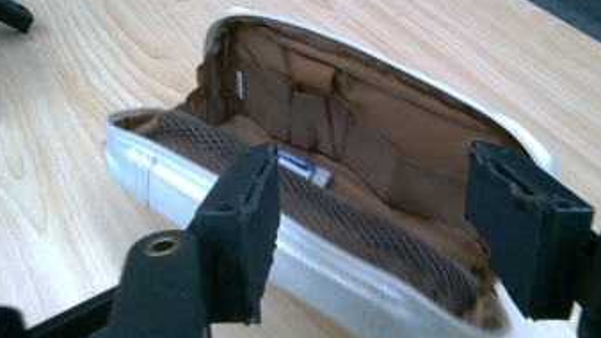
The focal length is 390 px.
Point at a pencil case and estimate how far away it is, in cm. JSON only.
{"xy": [370, 128], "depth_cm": 22.2}
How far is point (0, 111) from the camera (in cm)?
29.0
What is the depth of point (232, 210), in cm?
7.1
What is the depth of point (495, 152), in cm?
9.6
